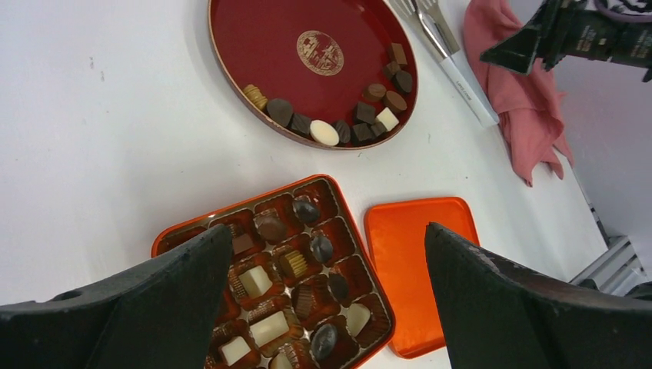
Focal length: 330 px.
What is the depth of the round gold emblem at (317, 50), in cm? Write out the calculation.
Physical size ≈ 7.1 cm
Edges: (301, 34), (338, 72)
Size in pixels = √((338 - 301)² + (72 - 34)²) = 53 px
Depth = focal length × physical size / size in pixels = 330 × 7.1 / 53 = 44.2 cm
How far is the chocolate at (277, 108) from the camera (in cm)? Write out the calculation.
Physical size ≈ 3.2 cm
Edges: (267, 102), (291, 118)
Size in pixels = √((291 - 267)² + (118 - 102)²) = 29 px
Depth = focal length × physical size / size in pixels = 330 × 3.2 / 29 = 36.4 cm
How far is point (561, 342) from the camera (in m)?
0.060
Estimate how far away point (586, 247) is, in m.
0.631
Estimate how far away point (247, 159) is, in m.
0.370
